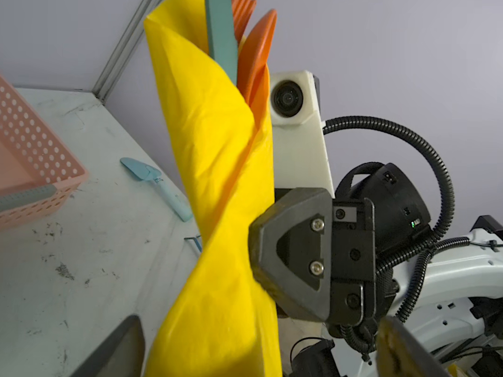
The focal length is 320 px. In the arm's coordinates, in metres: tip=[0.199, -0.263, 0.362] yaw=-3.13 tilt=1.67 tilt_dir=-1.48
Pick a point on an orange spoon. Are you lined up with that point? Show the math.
Orange spoon: at (259, 39)
Where the gripper would land if lowered straight down: (254, 345)
Error right in the picture: about -0.049 m
Error up in the picture: about 0.063 m
Picture right, in the arm's axes = (cos(yaw), sin(yaw)) = (cos(-3.13), sin(-3.13)) = (-1.000, -0.012)
Picture up, in the arm's axes = (-sin(yaw), cos(yaw)) = (0.012, -1.000)
Move = error right * picture right + error up * picture up = -0.049 * (-1.000, -0.012) + 0.063 * (0.012, -1.000) = (0.050, -0.062) m
Target = tip + move = (0.199, -0.263) + (0.050, -0.062) = (0.249, -0.325) m
Length of the move = sqrt(0.050^2 + (-0.062)^2) = 0.080 m
Lined up (within 0.02 m)? 0.080 >= 0.02, so no
